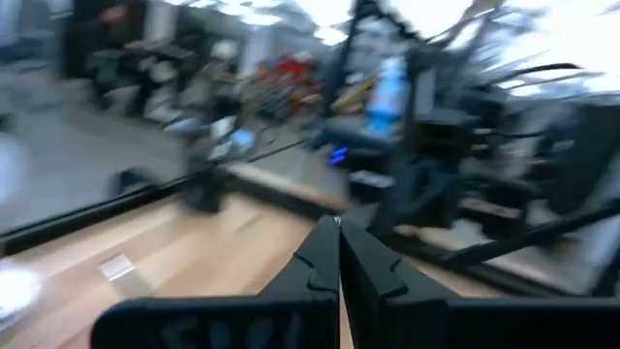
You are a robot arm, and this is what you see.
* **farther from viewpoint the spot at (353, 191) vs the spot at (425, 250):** spot at (425, 250)
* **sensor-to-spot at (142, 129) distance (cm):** 376.4
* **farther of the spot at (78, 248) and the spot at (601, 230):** spot at (601, 230)
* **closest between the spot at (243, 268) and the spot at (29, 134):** spot at (243, 268)
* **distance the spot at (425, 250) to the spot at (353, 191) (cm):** 24.8
